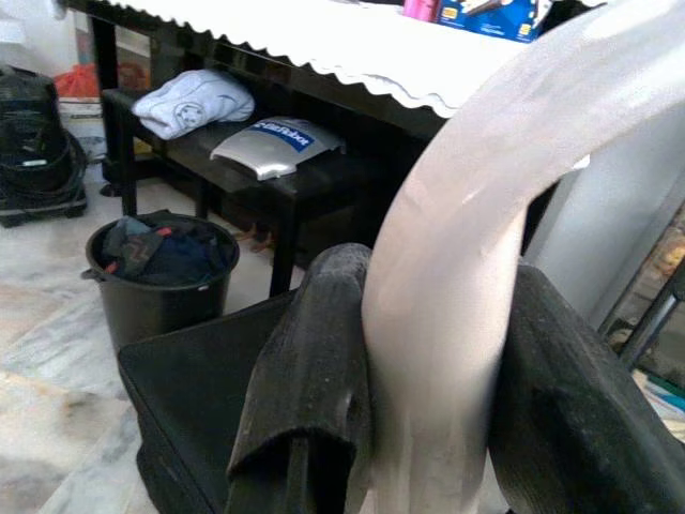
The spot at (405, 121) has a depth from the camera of 69.6 centimeters.
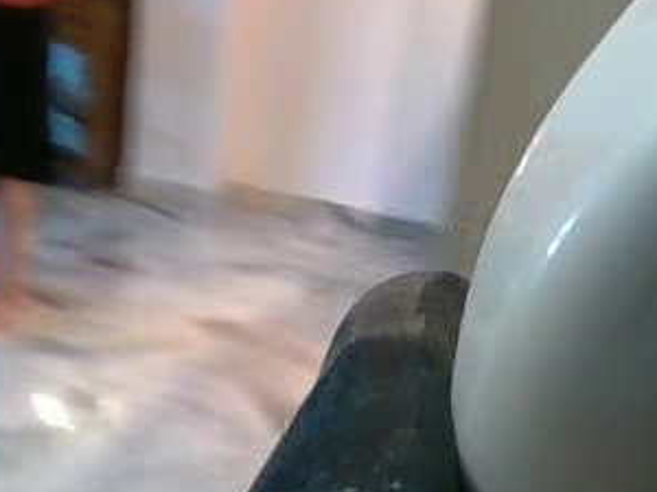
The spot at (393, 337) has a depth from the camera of 7.3 centimeters.
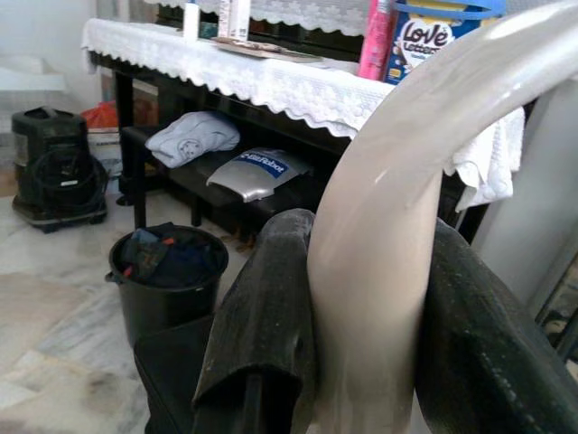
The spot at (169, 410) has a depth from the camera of 61.0 centimeters.
